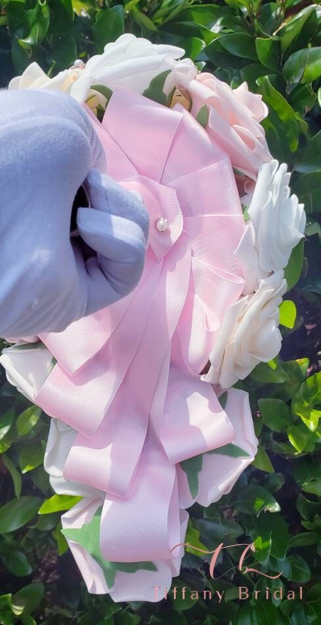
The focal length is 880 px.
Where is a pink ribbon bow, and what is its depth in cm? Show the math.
Position in the image: (151, 331)
Endpoints: (121, 560), (180, 107)
Span in the image = sqrt((180 - 121)^2 + (560 - 107)^2) = 457 px
Real span: about 24.8 cm
Depth = focal length * real span / span in the image = 880 * 24.8 / 457 = 47.8 cm
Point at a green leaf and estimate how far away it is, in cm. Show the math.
Position in the image: (94, 550)
Endpoints: (63, 529), (134, 572)
Span in the image = sqrt((134 - 63)^2 + (572 - 529)^2) = 83 px
Real span: about 4.7 cm
Depth = focal length * real span / span in the image = 880 * 4.7 / 83 = 49.8 cm
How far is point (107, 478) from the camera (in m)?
0.476
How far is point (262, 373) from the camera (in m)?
0.571
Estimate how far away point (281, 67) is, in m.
0.600
